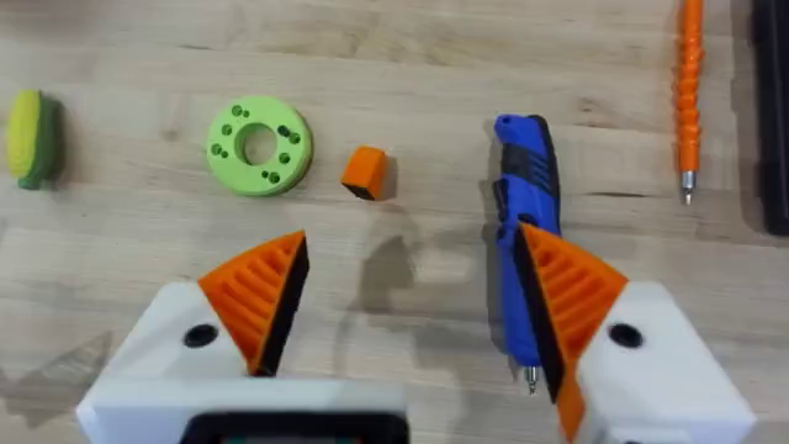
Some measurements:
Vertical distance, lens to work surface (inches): 15.8
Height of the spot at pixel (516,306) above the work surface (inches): 1.7
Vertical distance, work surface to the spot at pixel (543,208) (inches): 1.5
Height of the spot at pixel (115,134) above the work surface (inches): 0.0
